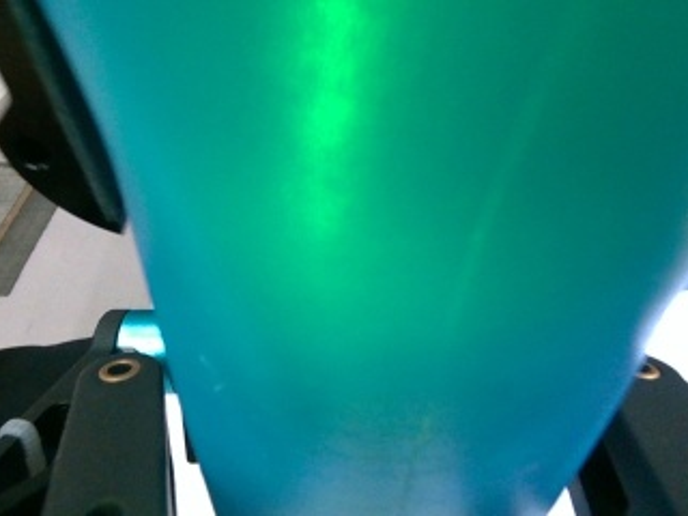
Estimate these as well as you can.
What is the distance between the camera and point column 125, row 280? -> Roughly 1.145 m from the viewpoint.
Would you say point column 196, row 491 lies more than 0.4 m from where the camera is? -> no
closer to camera: point column 84, row 289 or point column 209, row 304? -> Point column 209, row 304 is the nearer one.
Tell me how far into the scene point column 104, row 310 sits, measured from the camera. -> 1.079 m.
